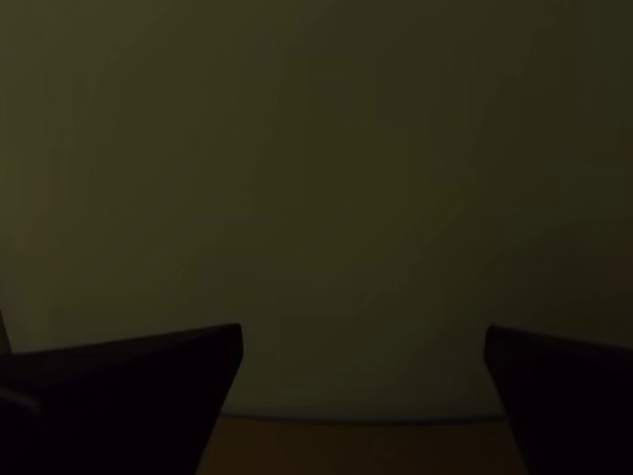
How far does the spot at (631, 265) lie from the point of view of this shot? In centimeters, please.
49.4 cm

How far apart, point to point, are the spot at (410, 157) and the spot at (631, 265)? In centimeters, please.
39.4 cm

What is the Euclidean distance between the spot at (357, 260) and the spot at (107, 240)? In centimeters, please.
33.0 cm

What is the distance between the camera and the spot at (408, 53)? In centimeters, please.
40.2 cm

In this picture, how far from the camera is the spot at (583, 133)? In centimeters, please.
42.6 cm

